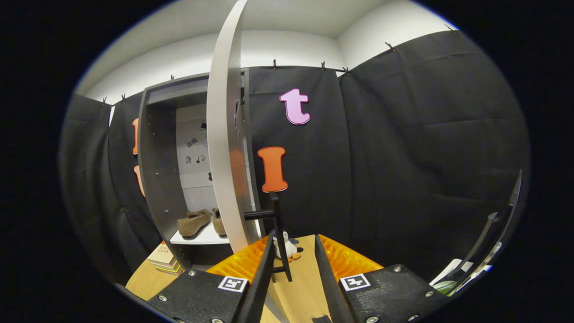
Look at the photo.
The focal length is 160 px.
| range offset the surface at (x=383, y=71) behind the surface at (x=176, y=239) | 33 centimeters |
| the surface at (x=357, y=146) depth value | 104 centimeters |
| depth at the surface at (x=351, y=169) | 111 centimeters |
| farther from camera (the surface at (x=358, y=170) vs the surface at (x=399, y=94)) | the surface at (x=358, y=170) |
| the surface at (x=316, y=143) camera range | 104 centimeters |
| Euclidean distance the surface at (x=357, y=146) to the surface at (x=176, y=239) | 116 centimeters |
